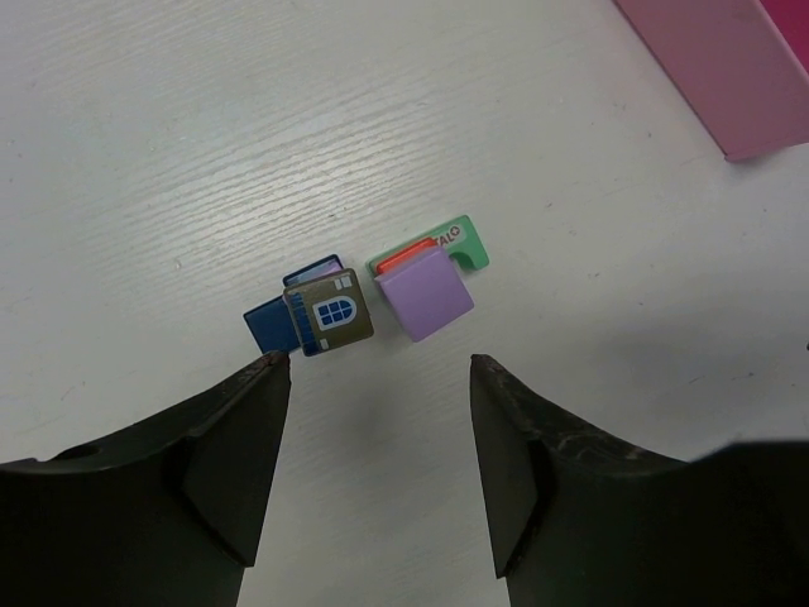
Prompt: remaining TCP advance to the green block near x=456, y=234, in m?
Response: Still 0.115 m.

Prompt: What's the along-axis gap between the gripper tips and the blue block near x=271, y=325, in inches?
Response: Around 3.2 in to go.

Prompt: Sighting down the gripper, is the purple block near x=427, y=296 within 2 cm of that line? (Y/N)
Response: N.

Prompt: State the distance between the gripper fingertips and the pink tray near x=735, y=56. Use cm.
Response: About 25.7 cm from the pink tray near x=735, y=56.

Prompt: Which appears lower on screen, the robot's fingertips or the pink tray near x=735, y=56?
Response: In the 2D image, the robot's fingertips appear lower than the pink tray near x=735, y=56.

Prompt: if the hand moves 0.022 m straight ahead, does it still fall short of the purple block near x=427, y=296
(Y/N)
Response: Y.

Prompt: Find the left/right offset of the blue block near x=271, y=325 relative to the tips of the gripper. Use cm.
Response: Looks like 6.3 cm left.

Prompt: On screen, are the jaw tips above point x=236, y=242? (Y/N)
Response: N.

